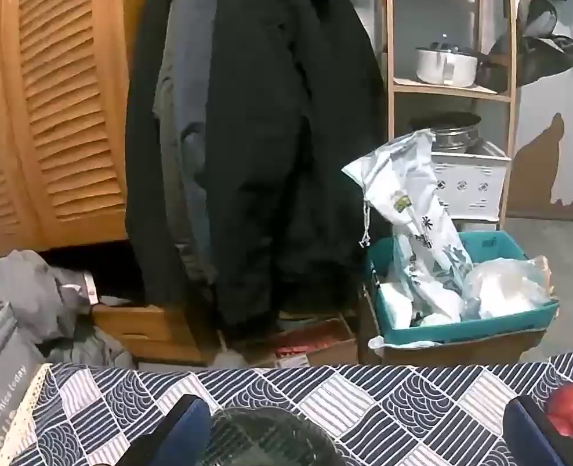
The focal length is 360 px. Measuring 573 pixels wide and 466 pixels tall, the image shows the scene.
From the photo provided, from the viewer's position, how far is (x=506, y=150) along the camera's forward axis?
0.703 meters

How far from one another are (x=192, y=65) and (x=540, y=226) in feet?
5.613

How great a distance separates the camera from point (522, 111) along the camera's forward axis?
131.0 cm

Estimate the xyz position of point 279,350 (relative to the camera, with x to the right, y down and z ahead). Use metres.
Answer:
(-0.021, 0.279, 0.827)

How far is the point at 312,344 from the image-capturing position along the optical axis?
807 millimetres

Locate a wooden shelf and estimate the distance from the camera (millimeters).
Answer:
(451, 90), 689 millimeters

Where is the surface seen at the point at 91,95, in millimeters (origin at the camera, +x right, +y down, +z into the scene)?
(-409, -294, 618)

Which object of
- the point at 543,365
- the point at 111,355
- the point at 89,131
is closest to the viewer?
the point at 543,365

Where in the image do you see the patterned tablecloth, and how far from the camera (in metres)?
[416,408], 0.380 metres

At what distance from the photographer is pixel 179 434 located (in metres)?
0.085

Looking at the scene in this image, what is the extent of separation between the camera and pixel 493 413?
1.145 feet

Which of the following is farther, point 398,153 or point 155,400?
point 398,153

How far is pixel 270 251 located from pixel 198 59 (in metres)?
0.368

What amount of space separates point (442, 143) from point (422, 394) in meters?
0.642

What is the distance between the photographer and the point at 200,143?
22.19 inches

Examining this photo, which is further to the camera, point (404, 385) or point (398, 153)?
point (398, 153)

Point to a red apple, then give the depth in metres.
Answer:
(570, 406), 0.288 metres

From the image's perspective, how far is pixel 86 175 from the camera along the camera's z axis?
2.332 feet

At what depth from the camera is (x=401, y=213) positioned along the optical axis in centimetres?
55.6

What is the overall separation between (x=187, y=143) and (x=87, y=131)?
0.292 m
